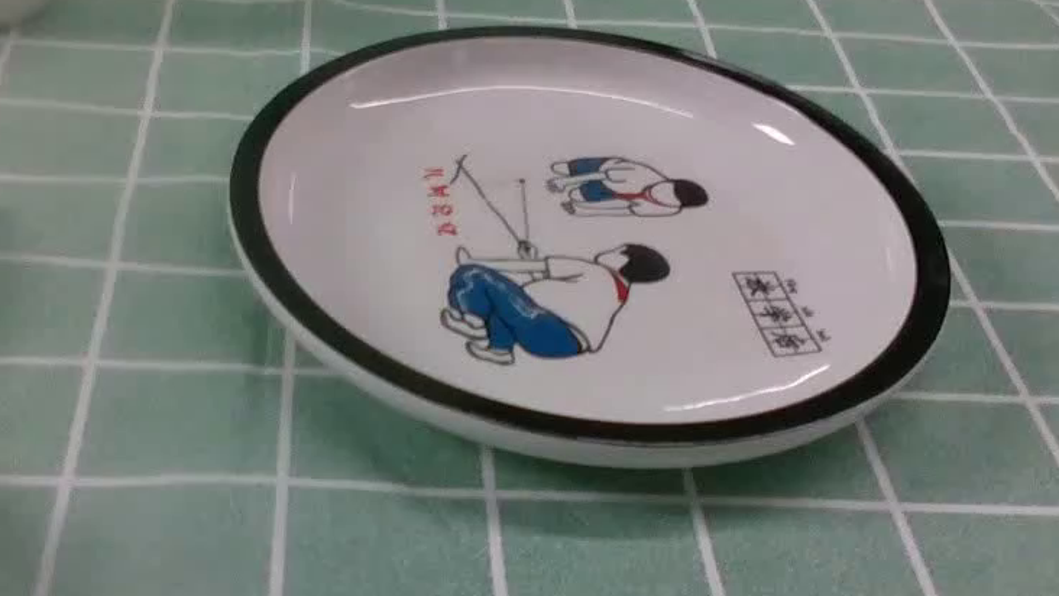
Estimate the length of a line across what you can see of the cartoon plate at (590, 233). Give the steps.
Real size: about 19.0 cm
Edges: (228, 194), (947, 303)
Size in the image = sqrt((947 - 228)^2 + (303 - 194)^2) = 727 px
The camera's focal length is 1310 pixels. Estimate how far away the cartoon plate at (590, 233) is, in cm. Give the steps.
Distance from the camera = focal length * real size / size in the image = 1310 * 19.0 / 727 = 34.2 cm
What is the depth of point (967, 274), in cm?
39.5
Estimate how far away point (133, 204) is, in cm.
37.5
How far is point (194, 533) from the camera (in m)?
0.29
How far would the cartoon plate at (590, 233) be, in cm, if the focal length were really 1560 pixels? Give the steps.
Distance from the camera = focal length * real size / size in the image = 1560 * 19.0 / 727 = 40.8 cm
